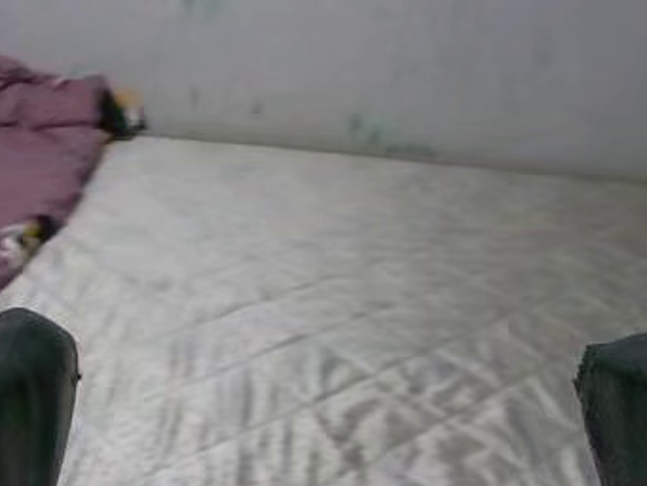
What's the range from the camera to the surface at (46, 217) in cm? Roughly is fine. 103cm
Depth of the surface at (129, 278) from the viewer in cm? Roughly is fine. 94cm
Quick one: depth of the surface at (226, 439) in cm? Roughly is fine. 69cm
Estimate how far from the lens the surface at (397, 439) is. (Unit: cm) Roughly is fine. 71cm
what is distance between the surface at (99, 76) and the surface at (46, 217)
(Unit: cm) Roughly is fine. 41cm
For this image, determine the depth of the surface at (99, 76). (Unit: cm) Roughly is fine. 135cm
